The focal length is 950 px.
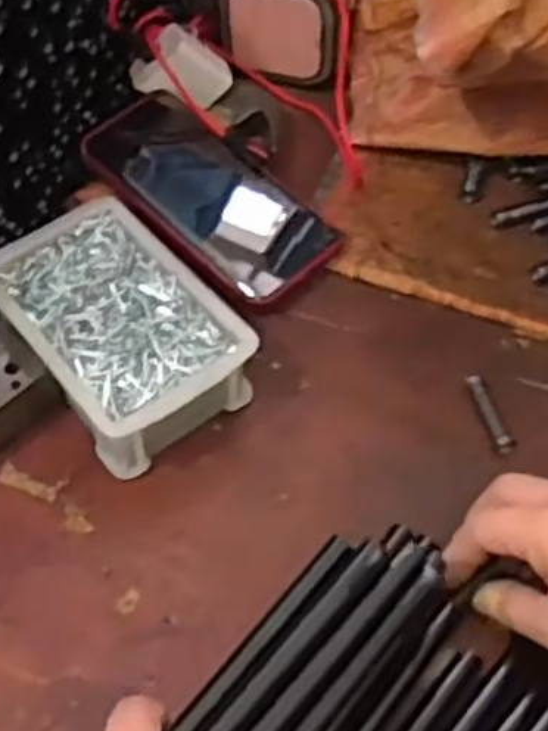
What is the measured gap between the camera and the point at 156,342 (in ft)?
1.636

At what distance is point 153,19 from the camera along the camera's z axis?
0.630 meters

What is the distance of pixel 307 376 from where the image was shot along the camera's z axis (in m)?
0.546

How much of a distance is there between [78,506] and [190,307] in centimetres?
12.0

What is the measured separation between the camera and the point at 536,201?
2.012 ft

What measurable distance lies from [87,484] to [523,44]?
31.1 cm

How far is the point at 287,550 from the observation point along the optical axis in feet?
1.594

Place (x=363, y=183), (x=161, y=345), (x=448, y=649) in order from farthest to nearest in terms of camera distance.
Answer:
(x=363, y=183) → (x=161, y=345) → (x=448, y=649)

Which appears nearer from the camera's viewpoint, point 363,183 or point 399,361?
point 399,361

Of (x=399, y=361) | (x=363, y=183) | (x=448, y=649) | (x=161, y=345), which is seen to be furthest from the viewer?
(x=363, y=183)

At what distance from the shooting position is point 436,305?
0.571 m

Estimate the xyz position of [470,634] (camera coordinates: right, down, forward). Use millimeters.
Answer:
(91, 125, 452)

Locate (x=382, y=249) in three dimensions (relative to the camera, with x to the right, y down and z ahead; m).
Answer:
(0.066, -0.071, 0.589)

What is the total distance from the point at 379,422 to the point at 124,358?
14.5 cm

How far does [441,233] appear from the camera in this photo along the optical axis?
0.607 meters

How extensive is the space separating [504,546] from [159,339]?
0.200 meters

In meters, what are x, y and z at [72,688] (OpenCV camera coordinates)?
(-0.093, 0.150, 0.441)

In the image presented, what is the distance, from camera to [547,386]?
1.764 feet

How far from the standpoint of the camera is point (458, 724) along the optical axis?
1.407 feet

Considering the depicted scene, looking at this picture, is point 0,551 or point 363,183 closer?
point 0,551

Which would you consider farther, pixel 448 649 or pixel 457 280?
pixel 457 280

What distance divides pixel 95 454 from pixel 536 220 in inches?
12.26

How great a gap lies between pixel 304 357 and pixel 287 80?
0.784 ft
